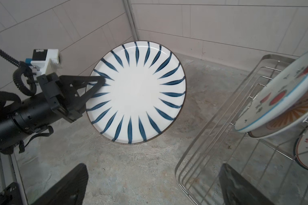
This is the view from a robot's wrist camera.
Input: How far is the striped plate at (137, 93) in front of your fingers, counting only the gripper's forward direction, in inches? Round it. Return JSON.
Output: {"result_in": 7}
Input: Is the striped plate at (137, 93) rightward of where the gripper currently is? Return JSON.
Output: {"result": false}
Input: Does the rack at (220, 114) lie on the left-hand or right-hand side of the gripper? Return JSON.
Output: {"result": "right"}
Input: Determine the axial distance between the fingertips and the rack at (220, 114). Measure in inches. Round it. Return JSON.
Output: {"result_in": 11}
